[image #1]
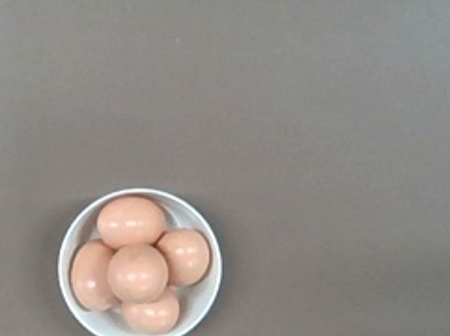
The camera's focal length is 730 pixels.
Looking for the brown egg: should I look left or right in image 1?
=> Left.
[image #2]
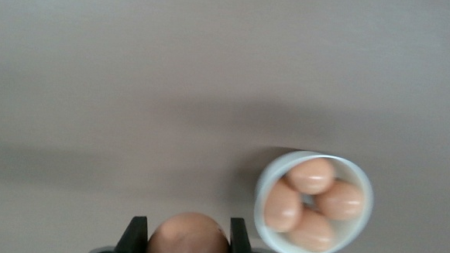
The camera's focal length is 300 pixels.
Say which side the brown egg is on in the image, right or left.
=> Right.
